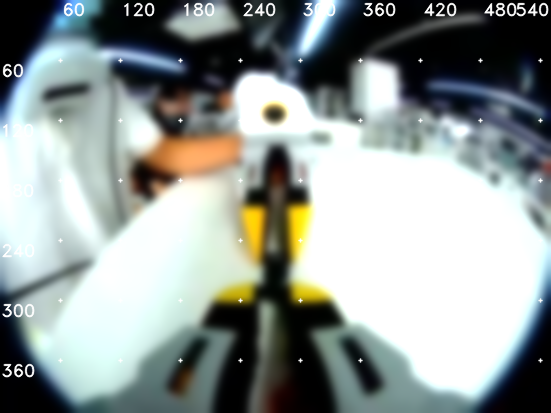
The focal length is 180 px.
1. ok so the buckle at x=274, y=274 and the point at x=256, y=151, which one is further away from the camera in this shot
the point at x=256, y=151
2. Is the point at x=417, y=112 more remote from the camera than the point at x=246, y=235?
yes
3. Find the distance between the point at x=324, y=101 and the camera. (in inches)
approximately 186.7 inches
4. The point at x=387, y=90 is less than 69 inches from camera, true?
no
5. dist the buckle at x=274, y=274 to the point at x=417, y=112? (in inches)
approximately 246.2 inches
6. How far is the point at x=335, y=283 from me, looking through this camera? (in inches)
approximately 5.2 inches
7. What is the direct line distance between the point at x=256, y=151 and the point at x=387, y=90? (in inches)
approximately 189.6 inches
